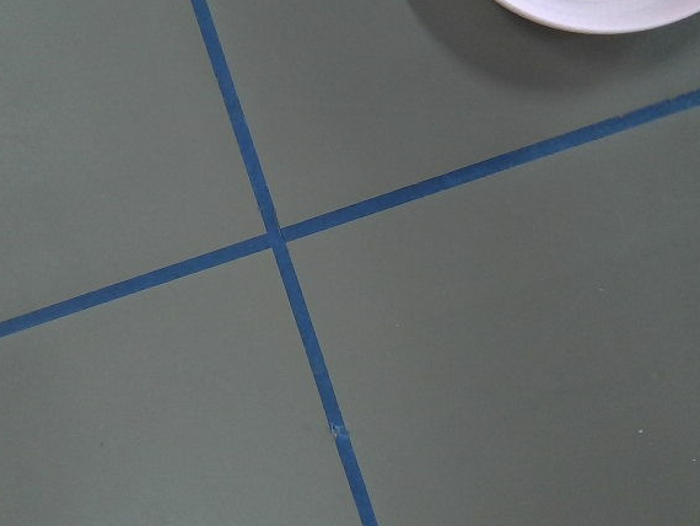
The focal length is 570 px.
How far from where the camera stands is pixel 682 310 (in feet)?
1.213

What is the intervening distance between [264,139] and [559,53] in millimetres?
198

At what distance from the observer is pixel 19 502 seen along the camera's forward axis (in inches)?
15.56

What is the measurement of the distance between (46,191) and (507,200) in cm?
31.1

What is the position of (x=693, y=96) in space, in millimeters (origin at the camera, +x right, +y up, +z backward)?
(217, 105, -365)

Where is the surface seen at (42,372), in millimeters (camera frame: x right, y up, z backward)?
(-214, -76, -391)

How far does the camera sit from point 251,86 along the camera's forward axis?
378mm

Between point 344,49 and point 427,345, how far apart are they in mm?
202

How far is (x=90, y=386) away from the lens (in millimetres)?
390

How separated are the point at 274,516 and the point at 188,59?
314 mm

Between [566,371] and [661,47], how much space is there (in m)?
0.215

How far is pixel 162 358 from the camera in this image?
15.24 inches

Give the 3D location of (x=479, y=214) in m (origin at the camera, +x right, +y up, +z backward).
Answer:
(0.084, 0.032, -0.374)

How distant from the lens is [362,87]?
375 millimetres

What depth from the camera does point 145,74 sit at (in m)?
0.382

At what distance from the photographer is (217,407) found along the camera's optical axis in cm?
38.6

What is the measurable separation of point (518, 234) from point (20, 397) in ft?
1.176

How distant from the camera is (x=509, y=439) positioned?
0.378 m
